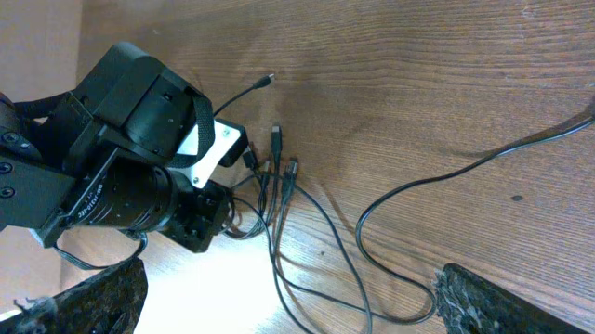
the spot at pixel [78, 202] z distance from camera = 17.1 centimetres
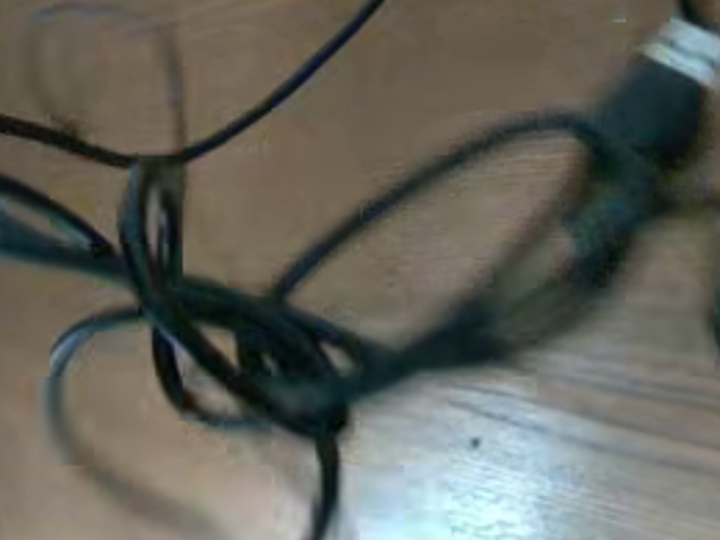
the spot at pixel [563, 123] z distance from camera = 27.7 centimetres
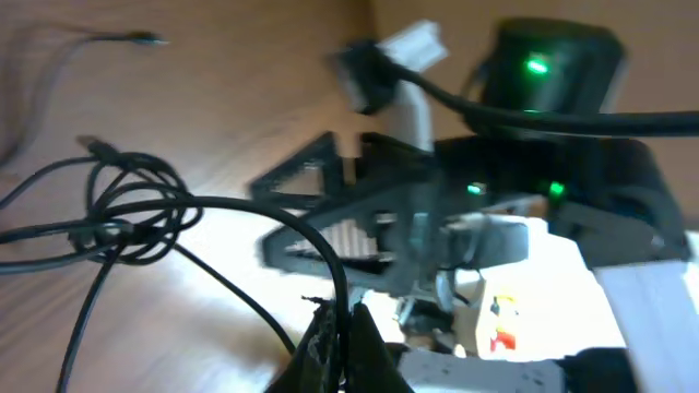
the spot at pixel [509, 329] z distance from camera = 279.2 centimetres
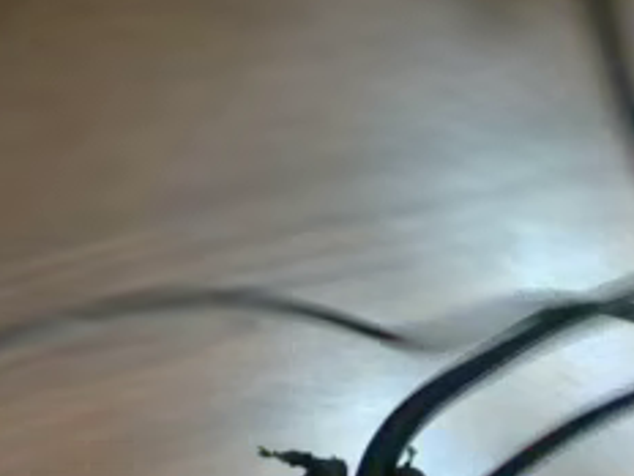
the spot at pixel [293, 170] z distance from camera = 29.9 centimetres
